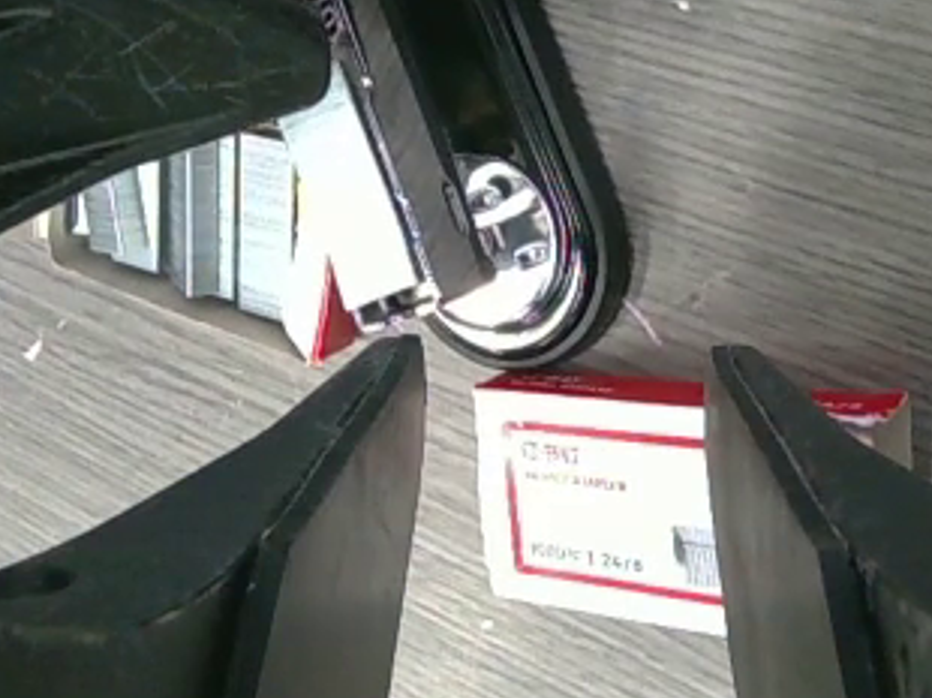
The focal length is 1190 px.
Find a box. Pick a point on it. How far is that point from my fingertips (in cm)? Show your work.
Where the fingertips would meet: pixel (561, 369), depth ~ 14.9 cm
Box: pixel (590, 470), depth ~ 18.5 cm
Forward = object depth - fingertip depth = 18.5 - 14.9 = 3.6 cm
Right of the fingertips ~ 0.4 cm
Down from the fingertips ~ 2.0 cm
Distance = sqrt(forward**2 + right**2 + down**2) = sqrt(3.6**2 + 0.4**2 + 2.0**2) = 4.1 cm
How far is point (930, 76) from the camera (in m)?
0.165
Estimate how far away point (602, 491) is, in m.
0.185
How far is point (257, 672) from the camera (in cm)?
7.5
